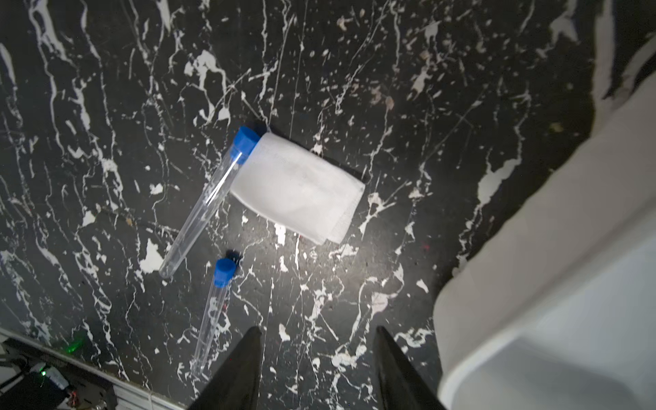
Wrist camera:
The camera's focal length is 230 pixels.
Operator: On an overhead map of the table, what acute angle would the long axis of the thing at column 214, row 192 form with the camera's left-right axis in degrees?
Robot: 48
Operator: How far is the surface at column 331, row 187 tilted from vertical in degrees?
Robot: 87
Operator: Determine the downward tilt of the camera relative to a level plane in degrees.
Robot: 68
